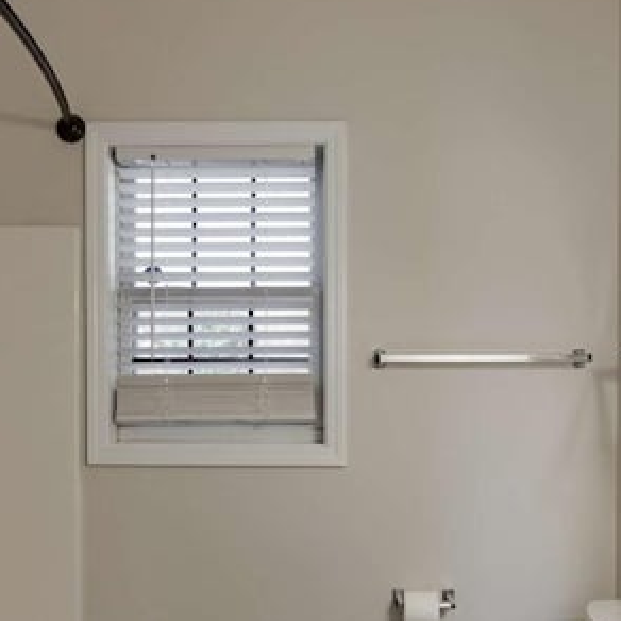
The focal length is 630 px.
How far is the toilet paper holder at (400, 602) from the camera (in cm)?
184.0
